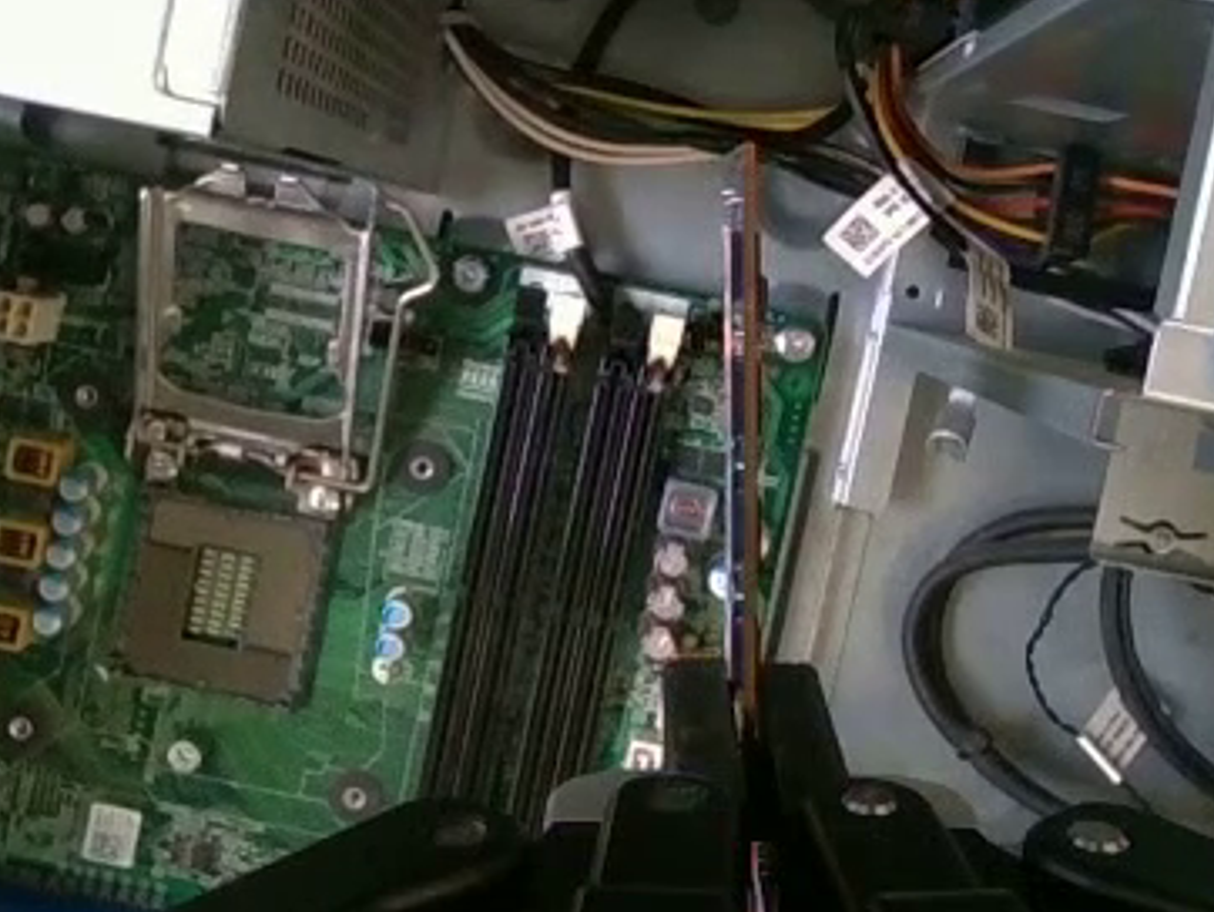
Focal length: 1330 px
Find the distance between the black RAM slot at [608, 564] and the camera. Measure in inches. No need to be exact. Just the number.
11
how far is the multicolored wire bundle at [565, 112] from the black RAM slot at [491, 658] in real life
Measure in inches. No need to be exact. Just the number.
5
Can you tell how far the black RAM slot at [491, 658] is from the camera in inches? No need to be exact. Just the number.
11
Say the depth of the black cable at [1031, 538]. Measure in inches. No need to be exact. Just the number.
12
